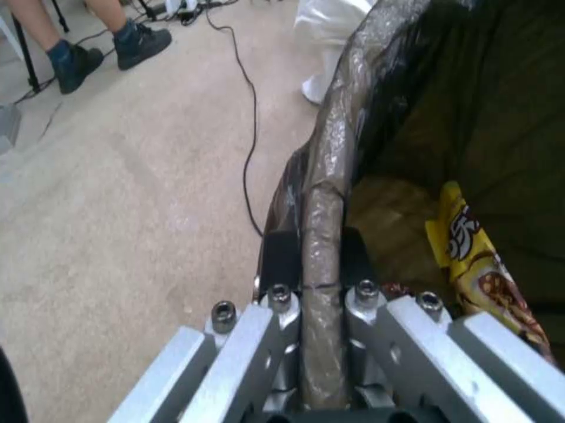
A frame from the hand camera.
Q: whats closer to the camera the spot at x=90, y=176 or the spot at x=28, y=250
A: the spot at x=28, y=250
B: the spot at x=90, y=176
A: A
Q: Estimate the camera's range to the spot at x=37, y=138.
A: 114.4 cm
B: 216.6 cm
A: A
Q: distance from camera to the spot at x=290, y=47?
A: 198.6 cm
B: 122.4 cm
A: B
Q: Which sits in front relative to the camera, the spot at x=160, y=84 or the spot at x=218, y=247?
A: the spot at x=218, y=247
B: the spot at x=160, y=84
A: A
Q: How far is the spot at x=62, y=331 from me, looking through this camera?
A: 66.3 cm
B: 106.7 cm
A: A
